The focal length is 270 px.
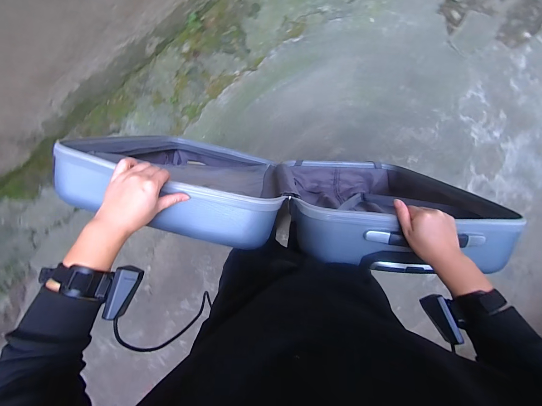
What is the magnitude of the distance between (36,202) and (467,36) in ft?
7.533

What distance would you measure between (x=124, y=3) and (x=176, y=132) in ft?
1.833

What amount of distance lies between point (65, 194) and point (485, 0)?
1913 mm

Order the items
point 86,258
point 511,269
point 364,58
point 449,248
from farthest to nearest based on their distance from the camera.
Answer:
1. point 511,269
2. point 364,58
3. point 449,248
4. point 86,258

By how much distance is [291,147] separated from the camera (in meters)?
1.450

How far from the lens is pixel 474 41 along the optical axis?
1332 millimetres

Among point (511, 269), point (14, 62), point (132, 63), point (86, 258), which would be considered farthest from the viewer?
point (511, 269)

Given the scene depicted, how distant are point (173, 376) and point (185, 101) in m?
1.302

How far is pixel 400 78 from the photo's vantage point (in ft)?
4.487

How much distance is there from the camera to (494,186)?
143.4 centimetres

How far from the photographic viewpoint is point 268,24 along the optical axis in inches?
50.26

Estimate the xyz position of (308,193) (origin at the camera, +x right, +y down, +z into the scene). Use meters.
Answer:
(0.144, -0.038, 1.042)

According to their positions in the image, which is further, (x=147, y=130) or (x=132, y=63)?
(x=147, y=130)

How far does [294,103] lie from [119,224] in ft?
3.976

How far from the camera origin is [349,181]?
1.086 m

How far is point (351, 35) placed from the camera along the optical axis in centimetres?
133.6

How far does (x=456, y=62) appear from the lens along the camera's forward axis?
135.9 cm

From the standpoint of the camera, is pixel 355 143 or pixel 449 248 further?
pixel 355 143

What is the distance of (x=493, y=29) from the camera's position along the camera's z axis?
4.367 feet

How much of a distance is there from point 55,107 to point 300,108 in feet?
3.527

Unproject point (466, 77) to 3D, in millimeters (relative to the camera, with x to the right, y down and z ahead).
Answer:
(994, -639, 1372)

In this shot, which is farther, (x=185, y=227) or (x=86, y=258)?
(x=185, y=227)

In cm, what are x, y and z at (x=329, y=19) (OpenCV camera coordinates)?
(28.3, -89.7, 131.2)
